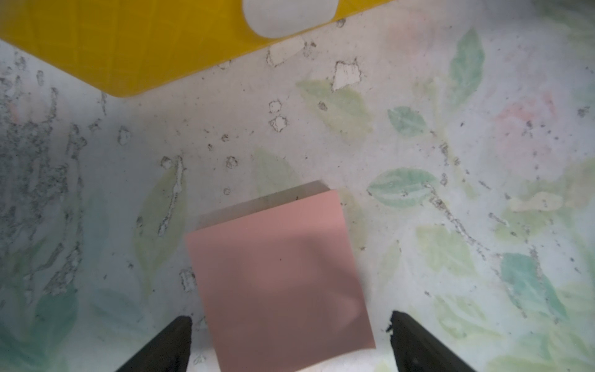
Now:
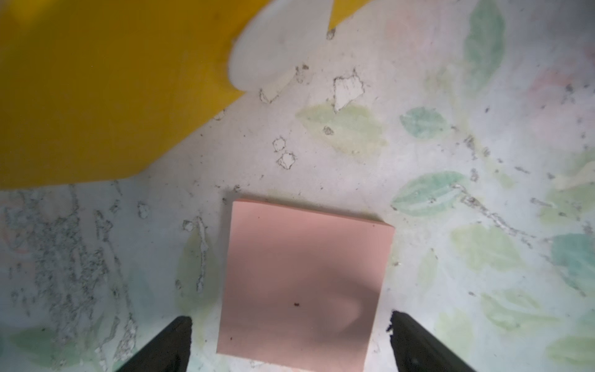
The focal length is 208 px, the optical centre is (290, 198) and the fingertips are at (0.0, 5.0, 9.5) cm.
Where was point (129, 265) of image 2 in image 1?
[91, 190]
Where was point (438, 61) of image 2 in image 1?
[427, 72]
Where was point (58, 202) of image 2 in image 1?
[34, 106]
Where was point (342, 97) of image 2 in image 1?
[340, 80]
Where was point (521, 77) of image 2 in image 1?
[492, 105]
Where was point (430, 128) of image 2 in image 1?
[412, 127]
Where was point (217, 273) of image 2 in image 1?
[184, 219]
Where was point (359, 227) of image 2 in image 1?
[333, 204]
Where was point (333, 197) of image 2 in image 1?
[315, 168]
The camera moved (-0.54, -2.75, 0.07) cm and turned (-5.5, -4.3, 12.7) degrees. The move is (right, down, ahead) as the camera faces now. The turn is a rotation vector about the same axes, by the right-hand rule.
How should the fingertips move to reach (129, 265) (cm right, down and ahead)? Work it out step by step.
Match in image 1: (91, 190)
Lens distortion: small
Corrected for the turn = (91, 190) rotated by (5.5, 4.3, -12.7) degrees = (120, 211)
Disparity in y = 211 - 265 = -54 px
Pixels from centre = 211 - 198 = 13 px
Depth = (focal length * move down - pixels from centre * move ahead) / disparity = (208 * (-2.75) - 13 * 0.07) / (-54) = (-572 - 0.91) / (-54) = -572.91 / (-54) = 10.6 cm
Right of the camera: about -8.2 cm
Down from the camera: about 3.2 cm
From the fingertips = (right, down, depth) - fingertips = (-8.2, 3.2, 10.6) - (0.0, 5.0, 9.5) = (-8.2, -1.8, 1.1) cm
Between the fingers? no
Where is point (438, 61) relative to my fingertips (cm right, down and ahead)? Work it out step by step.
Match in image 1: (427, 72)
Lens distortion: small
Corrected for the turn = (427, 72) rotated by (5.5, 4.3, -12.7) degrees = (424, 2)
Disparity in y = 2 - 61 = -59 px
Pixels from centre = 2 - 198 = -196 px
Depth = (focal length * move down - pixels from centre * move ahead) / disparity = (208 * (-2.75) - (-196) * 0.07) / (-59) = (-572 - (-13.72)) / (-59) = -558.28 / (-59) = 9.5 cm
Right of the camera: about 6.7 cm
Down from the camera: about -5.9 cm
From the fingertips = (right, down, depth) - fingertips = (6.7, -5.9, 9.5) - (0.0, 5.0, 9.5) = (6.7, -10.9, 0.0) cm
Between the fingers? no
